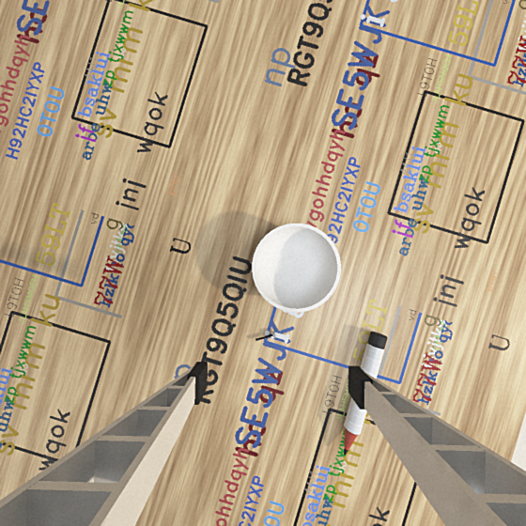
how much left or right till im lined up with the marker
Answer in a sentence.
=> My estimate is 9.7 cm right.
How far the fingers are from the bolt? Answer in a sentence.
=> Distance is 10.9 cm.
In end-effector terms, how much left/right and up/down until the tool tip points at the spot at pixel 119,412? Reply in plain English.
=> Needs 15.6 cm left and 8.7 cm down to point at the spot at pixel 119,412.
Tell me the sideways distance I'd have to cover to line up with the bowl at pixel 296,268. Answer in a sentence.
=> My estimate is 2.5 cm right.
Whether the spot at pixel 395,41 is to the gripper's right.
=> Yes.
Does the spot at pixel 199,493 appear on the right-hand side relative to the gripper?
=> No.
